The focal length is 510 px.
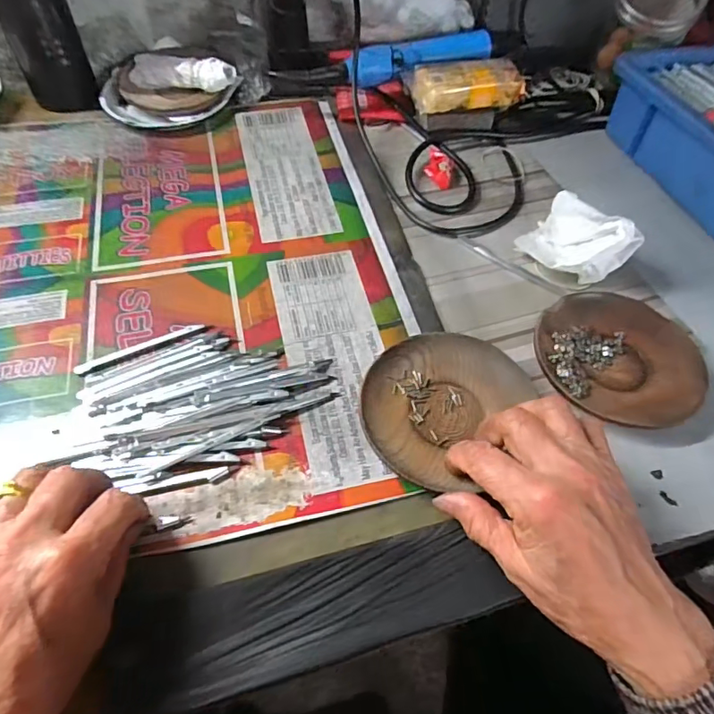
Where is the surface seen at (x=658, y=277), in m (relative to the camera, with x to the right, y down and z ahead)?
(0.258, -0.068, 0.440)

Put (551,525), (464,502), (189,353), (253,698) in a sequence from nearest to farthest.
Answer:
(551,525)
(464,502)
(189,353)
(253,698)

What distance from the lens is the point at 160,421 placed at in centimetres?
32.0

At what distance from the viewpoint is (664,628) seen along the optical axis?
22.7 cm

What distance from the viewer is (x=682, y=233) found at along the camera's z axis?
488 mm

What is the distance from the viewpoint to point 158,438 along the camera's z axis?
1.032 ft

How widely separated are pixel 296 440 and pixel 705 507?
25.9 centimetres

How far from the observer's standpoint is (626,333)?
391mm

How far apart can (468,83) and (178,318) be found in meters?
0.361

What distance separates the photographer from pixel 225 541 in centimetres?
28.9

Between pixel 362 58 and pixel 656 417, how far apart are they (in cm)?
43.2

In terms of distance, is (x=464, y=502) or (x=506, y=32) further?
(x=506, y=32)

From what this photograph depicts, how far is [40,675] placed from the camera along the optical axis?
0.205 metres

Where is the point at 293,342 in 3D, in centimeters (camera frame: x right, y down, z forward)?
(-4.6, -1.1, 37.8)

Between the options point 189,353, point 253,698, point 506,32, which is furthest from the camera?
point 253,698

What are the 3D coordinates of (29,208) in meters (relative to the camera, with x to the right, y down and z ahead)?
(-0.286, -0.130, 0.449)

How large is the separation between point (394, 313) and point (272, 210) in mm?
158

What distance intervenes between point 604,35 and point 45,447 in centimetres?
70.5

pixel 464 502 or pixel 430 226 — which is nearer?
pixel 464 502

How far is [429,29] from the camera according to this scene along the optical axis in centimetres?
57.9

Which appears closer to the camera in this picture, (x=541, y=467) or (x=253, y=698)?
(x=541, y=467)

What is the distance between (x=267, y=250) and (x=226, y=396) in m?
0.155

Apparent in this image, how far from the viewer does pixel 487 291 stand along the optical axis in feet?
1.374
